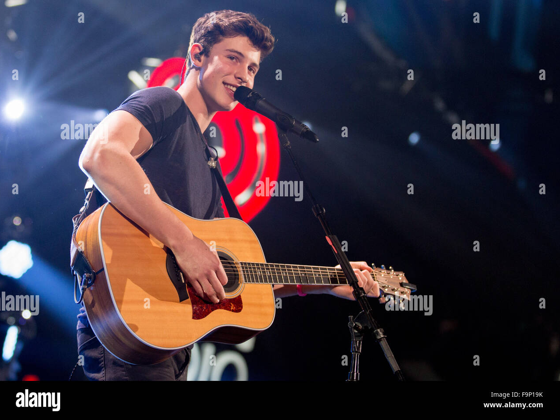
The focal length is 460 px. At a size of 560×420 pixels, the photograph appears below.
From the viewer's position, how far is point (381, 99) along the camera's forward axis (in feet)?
11.1

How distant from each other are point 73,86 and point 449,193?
2688mm

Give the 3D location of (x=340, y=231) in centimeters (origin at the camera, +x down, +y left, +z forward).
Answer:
(15, -43, 327)

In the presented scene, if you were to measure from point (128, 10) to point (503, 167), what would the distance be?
9.43 ft

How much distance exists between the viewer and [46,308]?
111 inches

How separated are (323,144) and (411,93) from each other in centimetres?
78

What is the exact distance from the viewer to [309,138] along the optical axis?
7.55 feet

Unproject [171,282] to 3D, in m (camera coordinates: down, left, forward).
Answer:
(0.32, 0.48, 2.01)

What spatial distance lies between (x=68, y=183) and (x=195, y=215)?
106 cm

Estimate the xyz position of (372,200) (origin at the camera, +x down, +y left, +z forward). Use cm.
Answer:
(-7, -67, 333)

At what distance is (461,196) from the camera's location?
3.39 metres

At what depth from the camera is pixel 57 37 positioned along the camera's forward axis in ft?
9.68

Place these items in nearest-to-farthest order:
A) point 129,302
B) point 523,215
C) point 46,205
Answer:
1. point 129,302
2. point 46,205
3. point 523,215

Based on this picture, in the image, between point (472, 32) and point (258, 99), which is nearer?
point (258, 99)

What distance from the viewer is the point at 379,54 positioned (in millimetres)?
3390

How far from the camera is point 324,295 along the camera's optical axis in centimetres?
323

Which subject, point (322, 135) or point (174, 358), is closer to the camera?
point (174, 358)

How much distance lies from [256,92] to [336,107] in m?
1.05

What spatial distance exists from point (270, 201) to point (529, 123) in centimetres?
205

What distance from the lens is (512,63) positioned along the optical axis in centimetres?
347

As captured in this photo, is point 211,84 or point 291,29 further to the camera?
point 291,29

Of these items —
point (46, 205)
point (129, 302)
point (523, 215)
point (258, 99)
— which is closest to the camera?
point (129, 302)

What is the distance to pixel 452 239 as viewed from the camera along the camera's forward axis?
335cm
